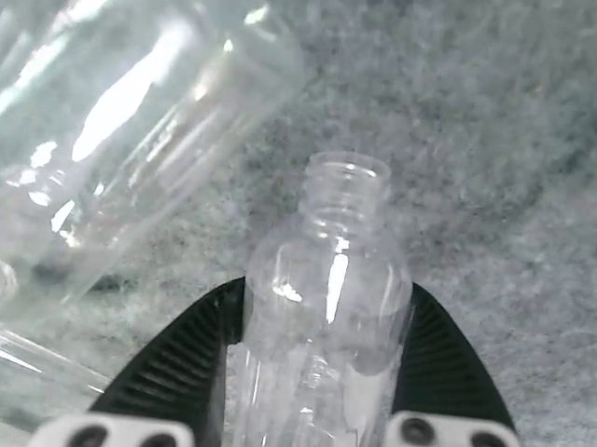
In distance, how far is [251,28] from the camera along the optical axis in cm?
9.1

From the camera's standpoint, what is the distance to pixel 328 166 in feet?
0.349

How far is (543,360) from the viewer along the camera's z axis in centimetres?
14.6

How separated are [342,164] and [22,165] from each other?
3.19 inches

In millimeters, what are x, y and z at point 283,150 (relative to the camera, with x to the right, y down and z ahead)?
(-6, -19, 106)

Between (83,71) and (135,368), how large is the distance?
0.067 metres

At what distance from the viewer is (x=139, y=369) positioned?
9.0cm

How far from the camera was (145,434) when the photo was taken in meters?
0.073

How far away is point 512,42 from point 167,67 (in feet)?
0.254

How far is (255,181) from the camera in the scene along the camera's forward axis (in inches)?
4.34

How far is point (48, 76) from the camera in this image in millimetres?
96

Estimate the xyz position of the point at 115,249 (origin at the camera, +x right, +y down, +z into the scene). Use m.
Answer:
(-0.055, 0.007, 0.121)

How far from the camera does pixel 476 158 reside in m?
0.108

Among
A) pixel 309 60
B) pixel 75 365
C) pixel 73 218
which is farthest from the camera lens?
pixel 75 365

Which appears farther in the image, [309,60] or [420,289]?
[420,289]

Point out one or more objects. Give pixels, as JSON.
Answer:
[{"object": "clear bottle", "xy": [347, 182]}]

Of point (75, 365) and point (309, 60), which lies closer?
point (309, 60)

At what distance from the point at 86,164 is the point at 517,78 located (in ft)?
0.350
